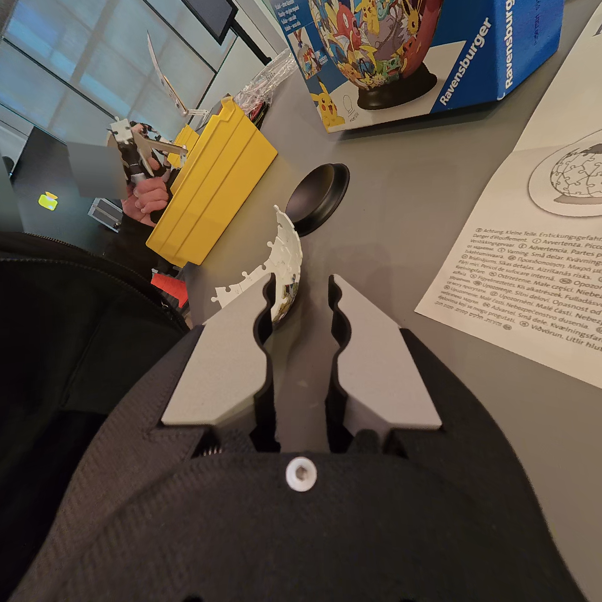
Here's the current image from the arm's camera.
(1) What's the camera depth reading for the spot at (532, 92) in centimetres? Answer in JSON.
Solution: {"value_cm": 14.7}
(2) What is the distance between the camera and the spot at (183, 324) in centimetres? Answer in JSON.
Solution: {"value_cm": 35.5}
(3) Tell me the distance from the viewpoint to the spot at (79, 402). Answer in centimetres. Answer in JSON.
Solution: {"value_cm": 22.6}
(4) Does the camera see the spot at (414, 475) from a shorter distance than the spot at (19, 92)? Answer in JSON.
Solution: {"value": true}
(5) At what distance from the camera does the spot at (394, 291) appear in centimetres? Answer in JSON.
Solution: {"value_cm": 16.1}
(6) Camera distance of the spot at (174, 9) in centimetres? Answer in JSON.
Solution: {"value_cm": 345.7}
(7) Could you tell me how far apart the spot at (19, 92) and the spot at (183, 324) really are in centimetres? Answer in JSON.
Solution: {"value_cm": 528.5}
